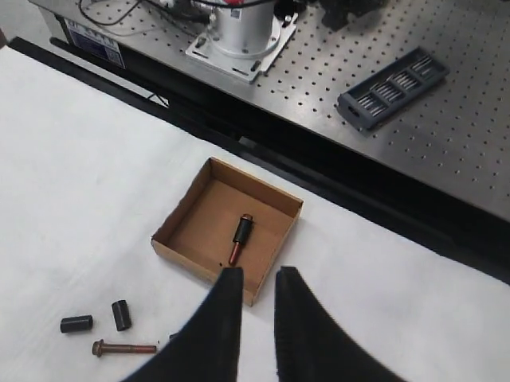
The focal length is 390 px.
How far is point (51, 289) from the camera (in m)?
0.504
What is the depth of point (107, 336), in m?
0.481
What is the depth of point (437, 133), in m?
0.576
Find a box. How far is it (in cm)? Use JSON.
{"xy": [186, 257], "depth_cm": 48.1}
